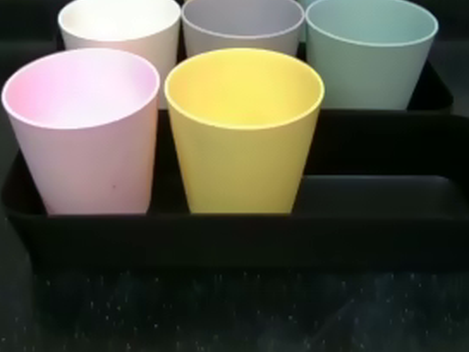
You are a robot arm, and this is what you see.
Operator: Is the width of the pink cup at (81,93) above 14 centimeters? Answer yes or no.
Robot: no
